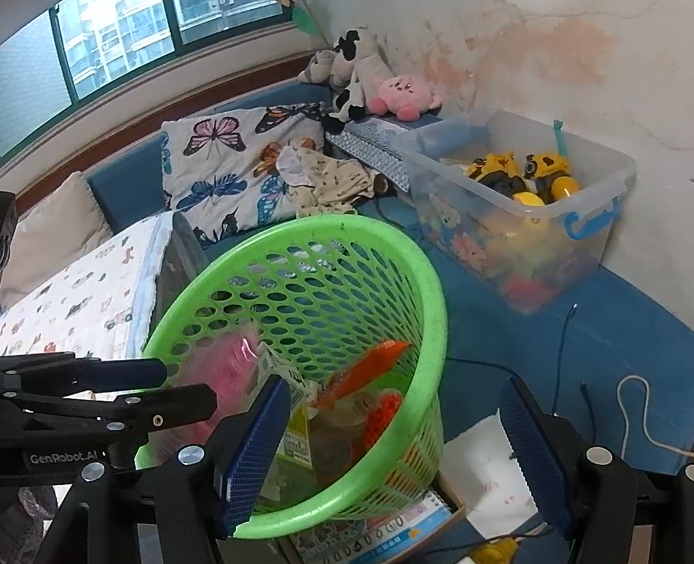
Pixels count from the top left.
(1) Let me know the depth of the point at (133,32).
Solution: about 56.5 inches
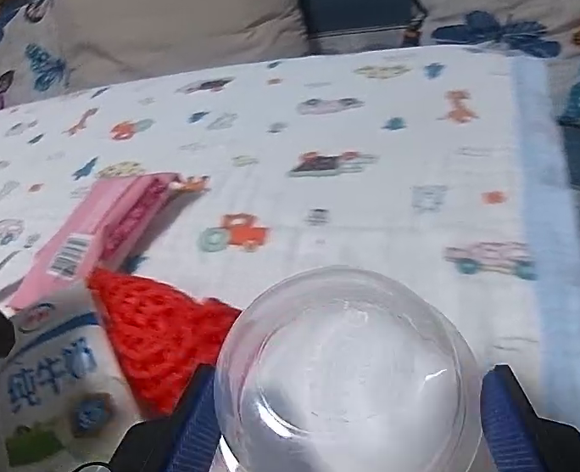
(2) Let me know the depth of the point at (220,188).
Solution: about 14.3 inches
